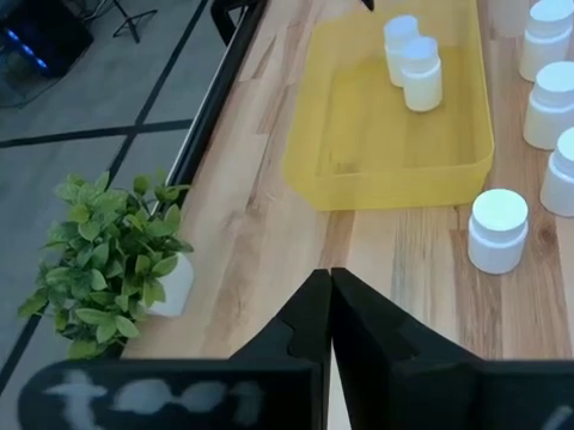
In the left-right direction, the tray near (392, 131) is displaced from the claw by 9.5 centimeters right.
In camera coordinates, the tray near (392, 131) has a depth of 43.5 centimeters.
